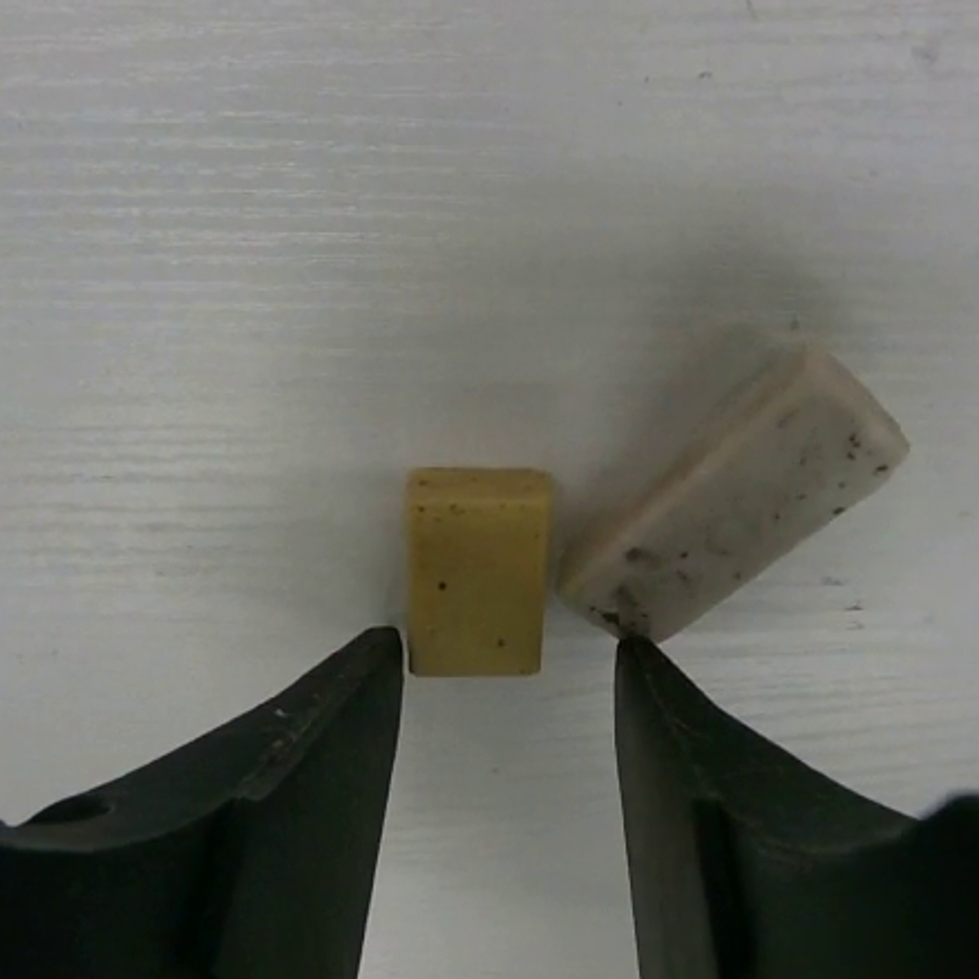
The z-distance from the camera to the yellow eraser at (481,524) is 0.131 m.
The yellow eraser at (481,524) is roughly 0.021 m across.
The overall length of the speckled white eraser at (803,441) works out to 0.054 m.
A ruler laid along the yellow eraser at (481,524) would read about 0.033 m.
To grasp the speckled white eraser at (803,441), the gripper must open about 0.021 m.
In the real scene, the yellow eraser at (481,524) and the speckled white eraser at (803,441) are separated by 0.048 m, point to point.
